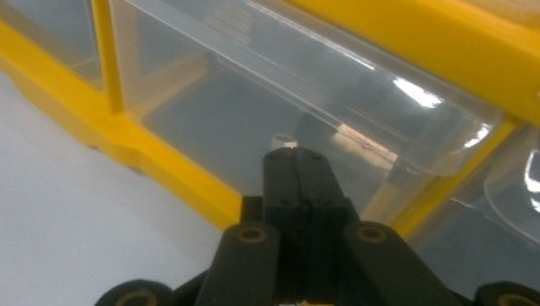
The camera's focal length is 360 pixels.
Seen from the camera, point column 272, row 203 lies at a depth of 7.5 centimetres.
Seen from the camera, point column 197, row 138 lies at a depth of 14.1 centimetres.
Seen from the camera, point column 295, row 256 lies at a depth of 7.4 centimetres.
